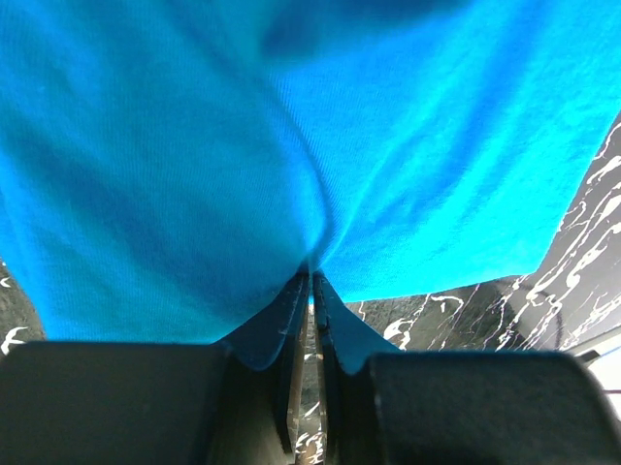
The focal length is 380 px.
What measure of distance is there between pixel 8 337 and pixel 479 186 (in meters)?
0.157

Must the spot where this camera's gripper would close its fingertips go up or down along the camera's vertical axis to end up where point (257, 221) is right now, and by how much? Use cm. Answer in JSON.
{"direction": "up", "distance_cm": 2.3}

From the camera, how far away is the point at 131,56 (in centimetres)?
6.9

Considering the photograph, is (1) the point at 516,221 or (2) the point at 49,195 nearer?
(2) the point at 49,195

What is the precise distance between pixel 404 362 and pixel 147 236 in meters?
0.077

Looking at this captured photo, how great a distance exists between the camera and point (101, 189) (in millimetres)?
81

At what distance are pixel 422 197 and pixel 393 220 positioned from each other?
12 mm

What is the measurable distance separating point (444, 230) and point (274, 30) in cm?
8.9

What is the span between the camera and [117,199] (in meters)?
0.083

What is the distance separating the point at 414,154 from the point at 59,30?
85 millimetres

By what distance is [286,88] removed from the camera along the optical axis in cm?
8.2

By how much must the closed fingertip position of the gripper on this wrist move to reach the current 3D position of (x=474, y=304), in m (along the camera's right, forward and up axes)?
(0.109, 0.097, -0.026)

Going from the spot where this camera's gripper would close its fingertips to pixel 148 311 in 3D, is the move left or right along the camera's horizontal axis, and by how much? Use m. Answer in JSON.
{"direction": "left", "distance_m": 0.044}

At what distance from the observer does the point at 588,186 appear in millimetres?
203

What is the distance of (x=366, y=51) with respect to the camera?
8.2 centimetres

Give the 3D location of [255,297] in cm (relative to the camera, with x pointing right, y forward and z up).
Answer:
(-1.9, 12.6, -2.1)

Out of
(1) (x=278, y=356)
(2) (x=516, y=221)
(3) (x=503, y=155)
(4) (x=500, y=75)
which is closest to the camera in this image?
(1) (x=278, y=356)

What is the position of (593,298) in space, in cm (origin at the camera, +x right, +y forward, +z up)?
(26.7, 35.4, -6.0)

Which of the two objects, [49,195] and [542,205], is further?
[542,205]

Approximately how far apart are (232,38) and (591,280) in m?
0.356

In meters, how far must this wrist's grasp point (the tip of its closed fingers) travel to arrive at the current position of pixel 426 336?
0.134

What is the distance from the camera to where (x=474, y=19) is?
0.278 feet

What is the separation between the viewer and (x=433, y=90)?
0.094 meters

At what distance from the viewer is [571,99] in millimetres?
117

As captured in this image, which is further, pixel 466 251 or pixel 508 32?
pixel 466 251

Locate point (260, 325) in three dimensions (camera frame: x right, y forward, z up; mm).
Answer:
(-13, 92, -22)

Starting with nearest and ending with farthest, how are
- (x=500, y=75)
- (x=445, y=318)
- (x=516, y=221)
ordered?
(x=500, y=75) → (x=516, y=221) → (x=445, y=318)
